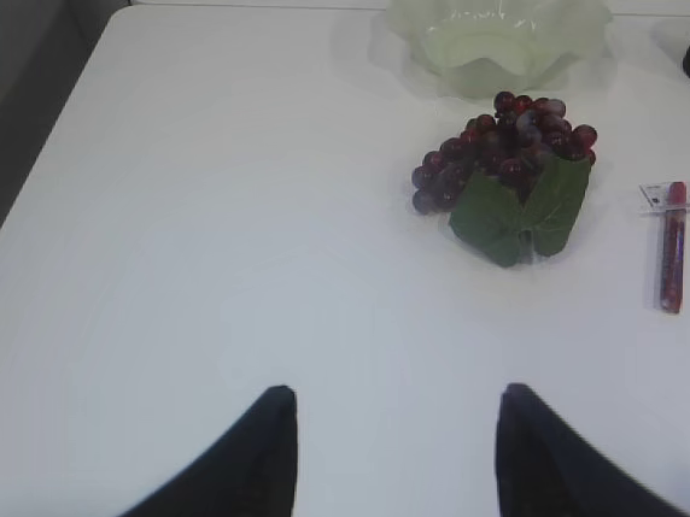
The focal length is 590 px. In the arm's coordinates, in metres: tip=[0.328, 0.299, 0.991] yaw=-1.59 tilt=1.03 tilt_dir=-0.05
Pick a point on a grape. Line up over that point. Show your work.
Grape: pixel (507, 150)
Spot straight below the gripper: below the image
Offset right in the image ~ 0.105 m
Offset up in the image ~ 0.320 m
Image right, in the arm's axes = (cos(yaw), sin(yaw)) = (cos(-1.59), sin(-1.59)) = (-0.019, -1.000)
Image up, in the arm's axes = (-sin(yaw), cos(yaw)) = (1.000, -0.019)
Move = offset right * image right + offset up * image up = 0.105 * (-0.019, -1.000) + 0.320 * (1.000, -0.019) = (0.318, -0.111) m
New position = tip + move = (0.328, 0.299) + (0.318, -0.111) = (0.646, 0.188) m
Length of the move = sqrt(0.318**2 + (-0.111)**2) = 0.337 m
Lined up before moving (within 0.02 m)? 0.337 >= 0.02, so no
